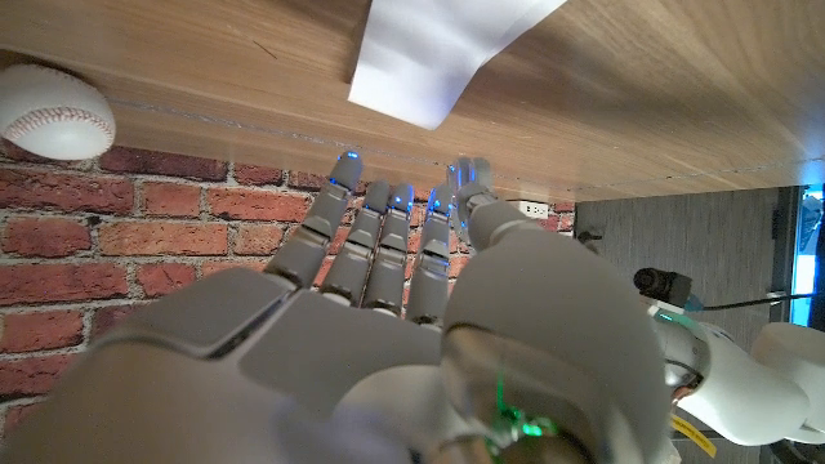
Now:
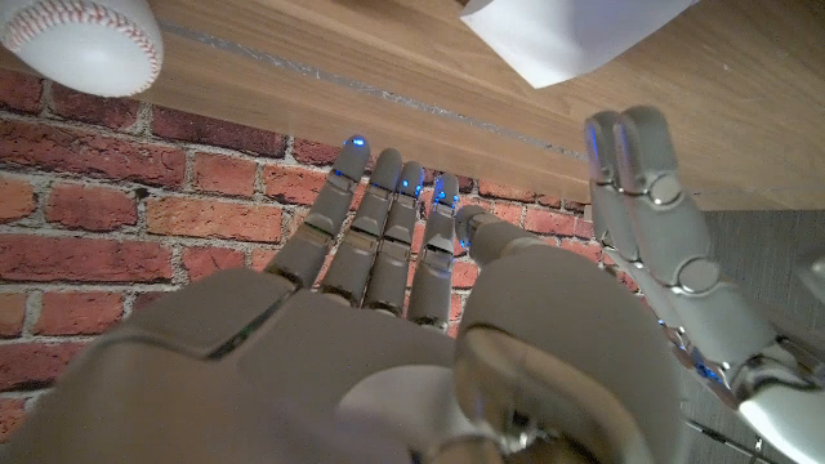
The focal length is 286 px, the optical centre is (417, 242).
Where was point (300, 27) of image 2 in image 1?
[217, 103]
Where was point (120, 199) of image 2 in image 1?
[73, 227]
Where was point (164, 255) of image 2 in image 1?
[119, 273]
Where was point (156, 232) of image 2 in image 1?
[110, 254]
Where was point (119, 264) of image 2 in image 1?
[76, 285]
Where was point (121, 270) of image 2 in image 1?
[79, 289]
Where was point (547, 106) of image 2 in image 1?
[409, 140]
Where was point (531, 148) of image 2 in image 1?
[425, 165]
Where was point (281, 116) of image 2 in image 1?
[219, 148]
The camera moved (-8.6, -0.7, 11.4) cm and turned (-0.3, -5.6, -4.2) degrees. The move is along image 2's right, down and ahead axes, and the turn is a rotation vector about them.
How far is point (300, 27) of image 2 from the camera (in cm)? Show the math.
In image 1: (217, 103)
Lens distortion: small, but non-square pixels can throw off triangulation
Depth ≈ 21.1 cm
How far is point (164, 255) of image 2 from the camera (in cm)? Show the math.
In image 1: (119, 273)
Lens distortion: small
With the camera's turn undone = (119, 273) rotated by (0.3, 5.6, 4.2) degrees = (171, 250)
Shift in x = 171 - 164 = 7 px, too small to triangulate
Depth ≈ 44.9 cm
